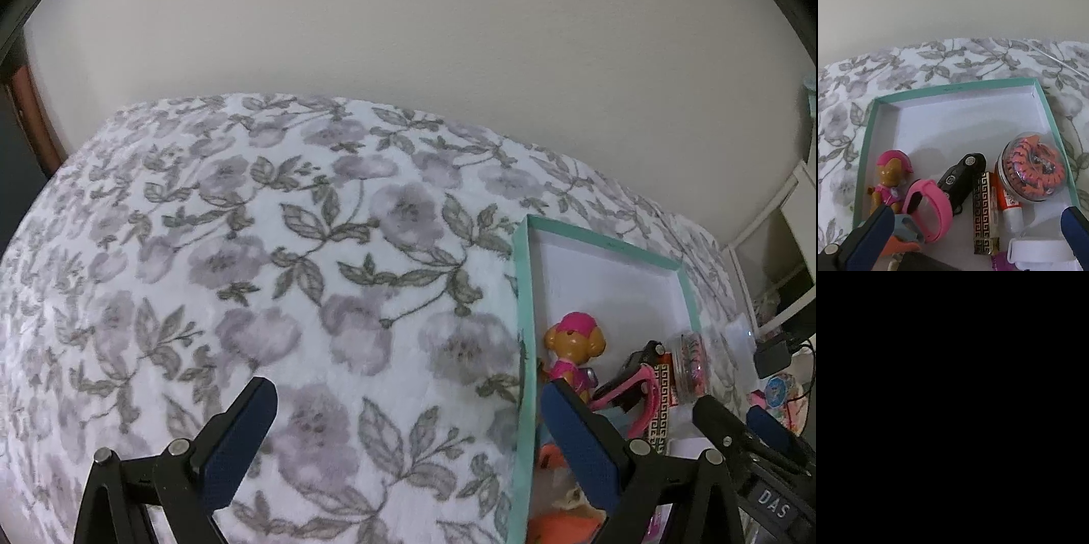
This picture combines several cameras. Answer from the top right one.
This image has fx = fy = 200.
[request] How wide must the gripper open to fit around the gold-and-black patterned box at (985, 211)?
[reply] around 2.4 cm
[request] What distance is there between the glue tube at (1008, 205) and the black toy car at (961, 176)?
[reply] around 5.4 cm
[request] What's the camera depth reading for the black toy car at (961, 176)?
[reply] around 19.2 cm
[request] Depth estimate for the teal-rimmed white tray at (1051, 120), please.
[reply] around 22.8 cm
